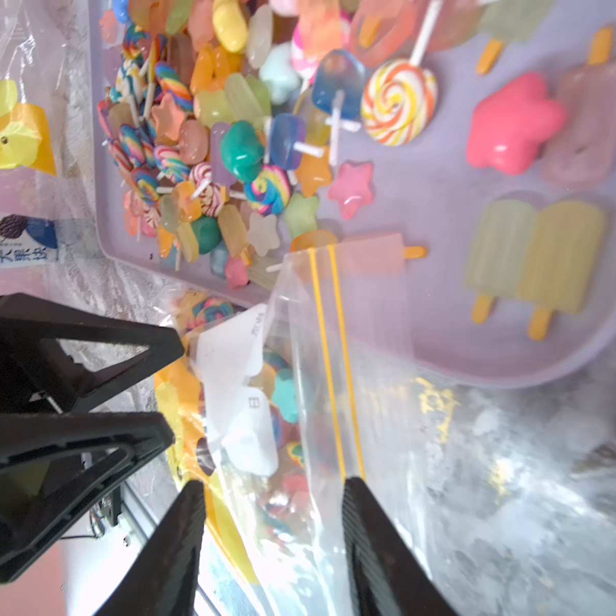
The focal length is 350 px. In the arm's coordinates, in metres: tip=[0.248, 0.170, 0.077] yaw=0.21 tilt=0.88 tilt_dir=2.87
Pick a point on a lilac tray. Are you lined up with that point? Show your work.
Lilac tray: at (435, 195)
Where the gripper would land if lowered vertically: (395, 423)
Offset right in the image ≈ 0.014 m
Offset up in the image ≈ 0.083 m
Image right, in the arm's axes = (cos(yaw), sin(yaw)) = (cos(0.21), sin(0.21)) = (0.978, 0.208)
Image up, in the arm's axes = (-sin(yaw), cos(yaw)) = (-0.208, 0.978)
Move = offset right * image right + offset up * image up = 0.014 * (0.978, 0.208) + 0.083 * (-0.208, 0.978) = (-0.004, 0.084) m
New position = tip + move = (0.248, 0.170) + (-0.004, 0.084) = (0.244, 0.254) m
Distance to move = sqrt((-0.004)^2 + 0.084^2) = 0.084 m
Lined up (within 0.02 m)? 0.084 >= 0.02, so no
